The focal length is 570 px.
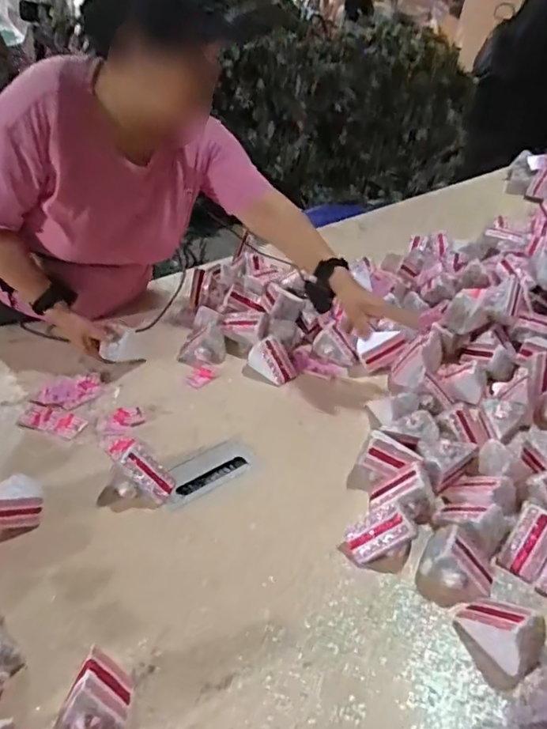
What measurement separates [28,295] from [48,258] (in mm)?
123

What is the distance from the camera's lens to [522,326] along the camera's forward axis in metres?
1.081

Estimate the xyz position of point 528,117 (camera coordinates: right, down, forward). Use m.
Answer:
(0.823, -0.798, 1.839)

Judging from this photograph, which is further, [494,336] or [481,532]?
[494,336]

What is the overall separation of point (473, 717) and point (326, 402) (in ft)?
1.704

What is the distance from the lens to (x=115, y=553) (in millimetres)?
758

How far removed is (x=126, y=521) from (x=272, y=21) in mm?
2432

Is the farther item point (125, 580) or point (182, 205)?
point (182, 205)

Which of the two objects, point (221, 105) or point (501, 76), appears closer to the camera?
point (501, 76)

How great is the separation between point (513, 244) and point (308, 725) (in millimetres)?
1107

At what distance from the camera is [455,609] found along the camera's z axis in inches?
27.54

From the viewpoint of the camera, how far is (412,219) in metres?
1.541

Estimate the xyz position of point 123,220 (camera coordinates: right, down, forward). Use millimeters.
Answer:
(-262, -251, 996)

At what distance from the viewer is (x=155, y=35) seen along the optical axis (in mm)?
849

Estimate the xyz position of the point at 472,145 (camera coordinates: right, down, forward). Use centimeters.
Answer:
(72.5, -79.7, 207.7)

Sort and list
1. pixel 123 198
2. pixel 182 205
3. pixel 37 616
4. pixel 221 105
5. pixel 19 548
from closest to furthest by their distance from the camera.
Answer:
1. pixel 37 616
2. pixel 19 548
3. pixel 123 198
4. pixel 182 205
5. pixel 221 105

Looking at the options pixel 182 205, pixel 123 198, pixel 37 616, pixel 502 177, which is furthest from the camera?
pixel 502 177

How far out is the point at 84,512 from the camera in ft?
2.639

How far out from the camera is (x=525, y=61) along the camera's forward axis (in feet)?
5.756

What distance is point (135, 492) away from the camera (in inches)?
31.98

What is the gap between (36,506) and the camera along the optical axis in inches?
30.26

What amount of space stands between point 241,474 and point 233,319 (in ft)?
1.145

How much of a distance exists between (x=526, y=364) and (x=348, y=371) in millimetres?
308
